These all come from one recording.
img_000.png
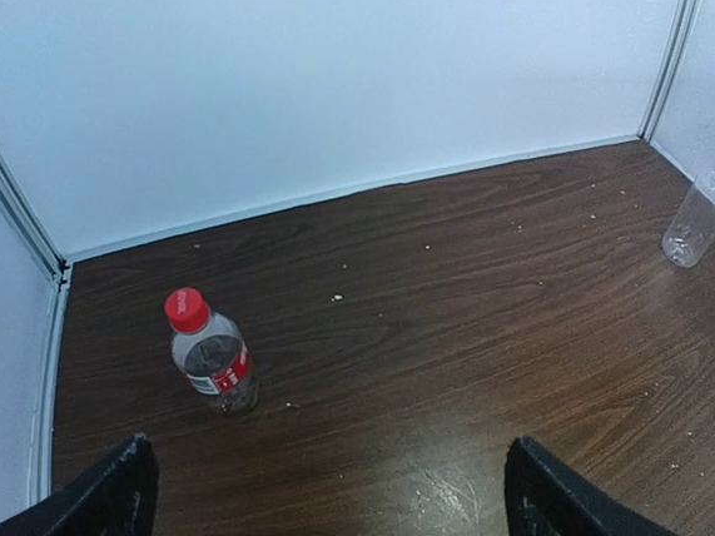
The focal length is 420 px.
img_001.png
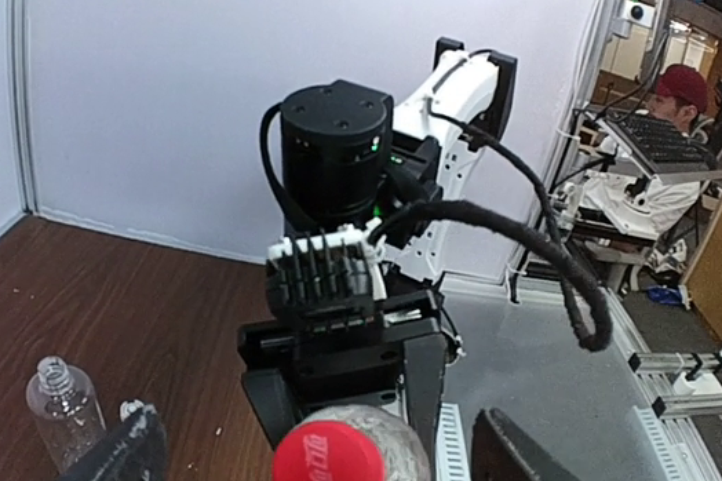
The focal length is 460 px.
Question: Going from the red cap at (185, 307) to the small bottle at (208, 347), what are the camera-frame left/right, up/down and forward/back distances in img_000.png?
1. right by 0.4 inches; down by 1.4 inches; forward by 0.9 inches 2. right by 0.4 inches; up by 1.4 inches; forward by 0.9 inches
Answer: 1.

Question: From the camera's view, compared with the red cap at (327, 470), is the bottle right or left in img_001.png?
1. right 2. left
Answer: 2.

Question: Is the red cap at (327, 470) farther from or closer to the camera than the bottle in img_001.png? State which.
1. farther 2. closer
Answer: 2.

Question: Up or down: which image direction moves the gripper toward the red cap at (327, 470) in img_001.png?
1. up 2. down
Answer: 2.

